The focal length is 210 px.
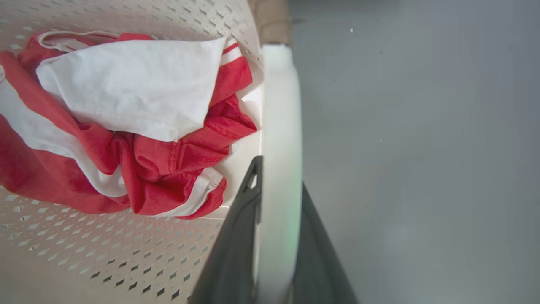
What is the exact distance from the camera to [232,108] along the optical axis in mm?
209
